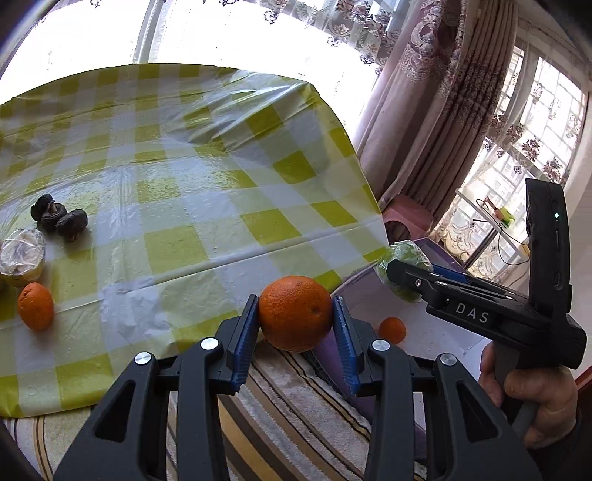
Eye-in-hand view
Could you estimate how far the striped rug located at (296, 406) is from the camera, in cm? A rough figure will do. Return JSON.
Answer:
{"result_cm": 14}
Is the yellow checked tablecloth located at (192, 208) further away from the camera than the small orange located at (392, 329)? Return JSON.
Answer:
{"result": false}
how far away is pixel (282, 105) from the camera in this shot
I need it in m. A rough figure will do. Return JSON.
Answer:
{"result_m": 0.37}
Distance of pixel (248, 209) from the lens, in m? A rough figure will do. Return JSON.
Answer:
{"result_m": 0.28}
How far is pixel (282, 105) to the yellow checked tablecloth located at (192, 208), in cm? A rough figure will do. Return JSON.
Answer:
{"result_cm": 27}
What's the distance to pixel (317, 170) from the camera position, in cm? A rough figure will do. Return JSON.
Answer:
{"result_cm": 38}
